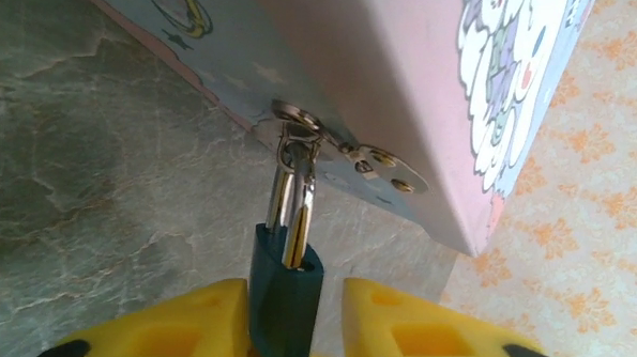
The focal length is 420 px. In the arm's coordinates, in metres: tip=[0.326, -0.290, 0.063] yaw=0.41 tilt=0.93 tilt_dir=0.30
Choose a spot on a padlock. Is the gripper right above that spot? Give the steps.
Padlock: pixel (287, 304)
Where the gripper would land: (154, 213)
Gap right in the picture ≈ -0.007 m (measured in the arm's xy plane; from this camera angle, the point appears right of the landing spot)
Gap up in the picture ≈ 0.007 m (measured in the arm's xy plane; from this camera angle, the point appears below the landing spot)
Picture right, in the arm's axes = (cos(yaw), sin(yaw)) = (cos(0.41), sin(0.41)) = (0.917, 0.399)
Picture up, in the arm's axes = (-sin(yaw), cos(yaw)) = (-0.399, 0.917)
Move = gap right × picture right + gap up × picture up = -0.007 × (0.917, 0.399) + 0.007 × (-0.399, 0.917) = (-0.009, 0.004) m
Target = tip + move = (0.326, -0.290) + (-0.009, 0.004) = (0.317, -0.286) m
Length of the move = √((-0.009)² + 0.004²) = 0.010 m
Lined up (within 0.02 m)? 0.010 < 0.02, so yes
